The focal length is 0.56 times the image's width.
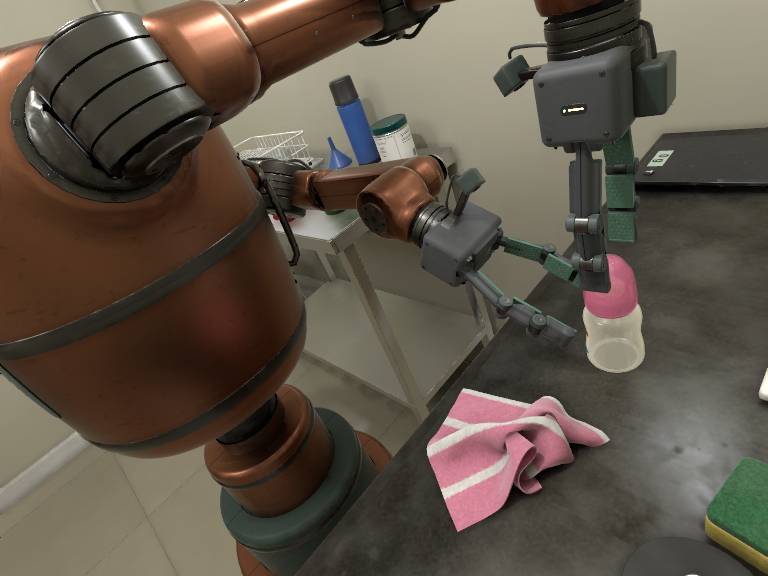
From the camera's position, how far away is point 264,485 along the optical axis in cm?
73.8

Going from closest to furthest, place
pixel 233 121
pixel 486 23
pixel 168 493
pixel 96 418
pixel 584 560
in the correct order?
pixel 584 560 → pixel 96 418 → pixel 486 23 → pixel 168 493 → pixel 233 121

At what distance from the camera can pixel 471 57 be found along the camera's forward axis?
41.97 inches

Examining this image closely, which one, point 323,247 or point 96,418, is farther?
point 323,247

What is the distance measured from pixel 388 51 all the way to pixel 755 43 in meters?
0.822

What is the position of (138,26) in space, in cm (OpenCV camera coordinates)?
(-19.2, -20.5, 34.4)

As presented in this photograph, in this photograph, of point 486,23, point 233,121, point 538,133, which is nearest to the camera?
point 486,23

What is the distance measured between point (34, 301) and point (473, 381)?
47.0cm

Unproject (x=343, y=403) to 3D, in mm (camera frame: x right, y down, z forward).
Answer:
(-168, 480, 1822)

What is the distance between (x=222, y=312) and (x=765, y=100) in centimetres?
94.4

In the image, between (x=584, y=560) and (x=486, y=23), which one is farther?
(x=486, y=23)

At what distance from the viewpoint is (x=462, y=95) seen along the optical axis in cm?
114.8

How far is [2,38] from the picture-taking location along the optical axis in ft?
5.689

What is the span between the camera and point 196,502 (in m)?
1.669

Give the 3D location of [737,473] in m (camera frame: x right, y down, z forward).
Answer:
(0.271, 0.142, 0.336)

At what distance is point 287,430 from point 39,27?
2.091 m

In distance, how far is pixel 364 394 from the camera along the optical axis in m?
1.821

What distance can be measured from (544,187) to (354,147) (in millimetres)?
578

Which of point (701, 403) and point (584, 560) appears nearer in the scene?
point (584, 560)

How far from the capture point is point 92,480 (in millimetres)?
1978

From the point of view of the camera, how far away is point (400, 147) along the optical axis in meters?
1.224

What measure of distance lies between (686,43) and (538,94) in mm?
679

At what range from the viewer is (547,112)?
33.1 cm
